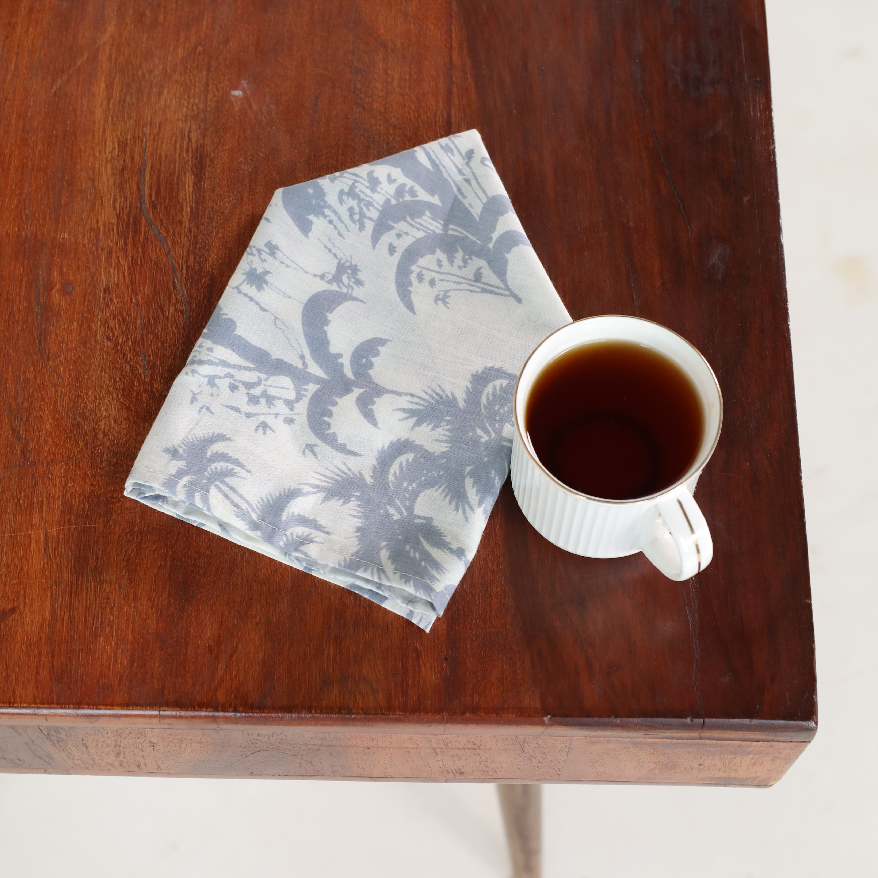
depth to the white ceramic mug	50.9 centimetres.
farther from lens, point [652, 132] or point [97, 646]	Point [652, 132].
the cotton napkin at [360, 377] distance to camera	57.5 centimetres.
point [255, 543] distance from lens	55.8 centimetres.
